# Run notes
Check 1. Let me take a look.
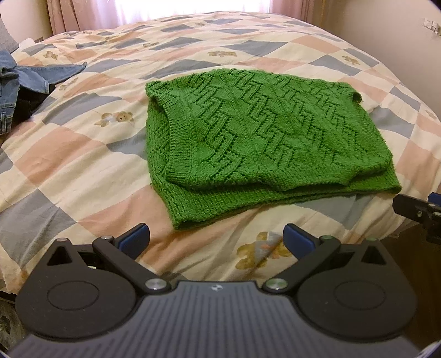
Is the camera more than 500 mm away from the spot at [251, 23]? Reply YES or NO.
YES
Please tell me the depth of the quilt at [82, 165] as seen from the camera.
255 mm.
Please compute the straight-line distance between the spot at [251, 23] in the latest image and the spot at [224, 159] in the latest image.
Best guess: 1014 mm.
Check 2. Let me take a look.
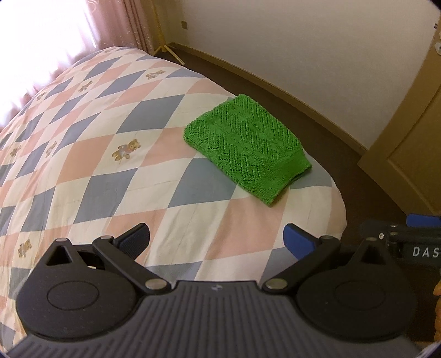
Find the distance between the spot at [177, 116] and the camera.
573 mm or so.
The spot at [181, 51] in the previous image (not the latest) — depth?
It's roughly 553 mm from the lens.
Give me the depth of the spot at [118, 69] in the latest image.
Around 765 mm.
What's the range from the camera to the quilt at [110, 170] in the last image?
It's roughly 494 mm from the lens.
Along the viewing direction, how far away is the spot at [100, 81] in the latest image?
Roughly 741 mm from the viewpoint.
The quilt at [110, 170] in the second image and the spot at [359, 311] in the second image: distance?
Somewhere around 563 mm.
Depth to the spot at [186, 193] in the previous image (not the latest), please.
220 mm, roughly.
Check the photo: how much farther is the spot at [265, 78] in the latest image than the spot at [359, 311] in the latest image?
1379 mm, approximately.
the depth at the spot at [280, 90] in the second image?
Somewhere near 1387 mm.
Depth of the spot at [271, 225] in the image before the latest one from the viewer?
About 209 mm from the camera.
